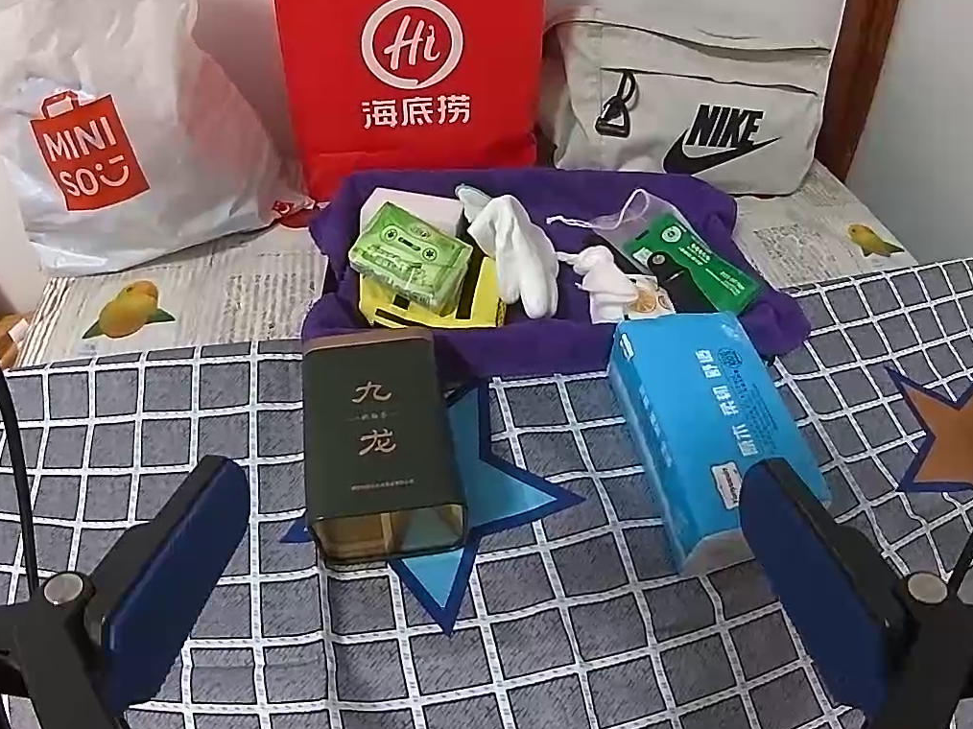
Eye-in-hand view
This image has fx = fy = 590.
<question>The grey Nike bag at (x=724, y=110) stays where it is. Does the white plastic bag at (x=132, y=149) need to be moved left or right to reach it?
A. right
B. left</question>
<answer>A.</answer>
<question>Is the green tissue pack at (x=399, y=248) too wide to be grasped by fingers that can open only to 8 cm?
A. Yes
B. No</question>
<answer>B.</answer>
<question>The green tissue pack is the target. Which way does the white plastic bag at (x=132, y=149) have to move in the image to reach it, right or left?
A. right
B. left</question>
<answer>A.</answer>
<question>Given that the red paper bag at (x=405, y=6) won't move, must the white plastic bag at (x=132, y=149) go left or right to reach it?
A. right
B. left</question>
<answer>A.</answer>
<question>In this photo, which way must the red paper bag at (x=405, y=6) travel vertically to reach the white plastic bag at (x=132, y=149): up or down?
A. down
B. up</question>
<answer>A.</answer>
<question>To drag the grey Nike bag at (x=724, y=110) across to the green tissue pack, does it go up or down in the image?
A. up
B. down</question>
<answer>B.</answer>
